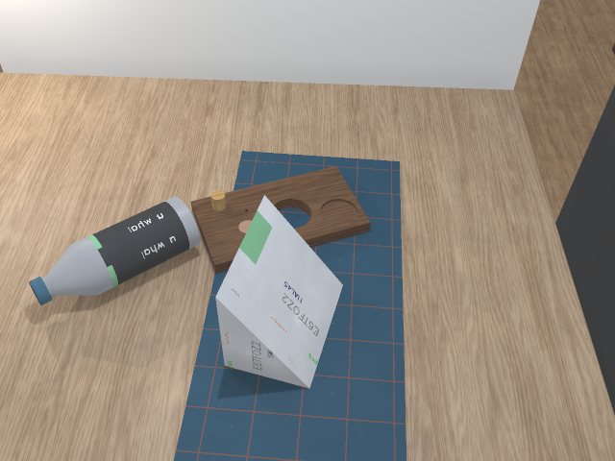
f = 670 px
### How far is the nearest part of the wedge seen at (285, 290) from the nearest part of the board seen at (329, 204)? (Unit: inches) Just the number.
0.4

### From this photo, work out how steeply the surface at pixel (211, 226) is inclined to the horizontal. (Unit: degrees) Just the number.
0

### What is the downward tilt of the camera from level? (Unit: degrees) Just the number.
47

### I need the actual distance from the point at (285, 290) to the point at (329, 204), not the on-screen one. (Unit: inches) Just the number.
7.7

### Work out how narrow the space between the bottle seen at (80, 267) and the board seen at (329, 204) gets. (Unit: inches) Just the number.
0.3

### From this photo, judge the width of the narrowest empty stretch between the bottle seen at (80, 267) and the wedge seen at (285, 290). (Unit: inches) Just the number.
3.3

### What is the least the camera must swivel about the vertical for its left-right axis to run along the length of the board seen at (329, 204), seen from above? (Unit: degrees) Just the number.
21

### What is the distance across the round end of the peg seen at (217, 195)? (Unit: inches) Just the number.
0.7

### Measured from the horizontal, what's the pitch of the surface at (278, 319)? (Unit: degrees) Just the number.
52

